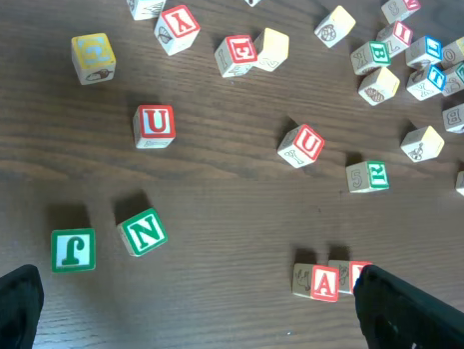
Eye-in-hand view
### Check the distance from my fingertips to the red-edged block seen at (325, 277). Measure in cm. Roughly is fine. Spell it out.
Twenty-five centimetres.

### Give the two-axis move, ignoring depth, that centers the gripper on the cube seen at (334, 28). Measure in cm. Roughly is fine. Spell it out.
Seventeen centimetres to the right and five centimetres up.

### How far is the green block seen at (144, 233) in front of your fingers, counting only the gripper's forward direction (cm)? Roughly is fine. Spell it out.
Fourteen centimetres.

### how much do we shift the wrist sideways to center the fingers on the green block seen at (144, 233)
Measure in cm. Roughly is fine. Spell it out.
Four centimetres to the left.

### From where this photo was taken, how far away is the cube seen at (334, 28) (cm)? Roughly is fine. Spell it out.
Thirty-nine centimetres.

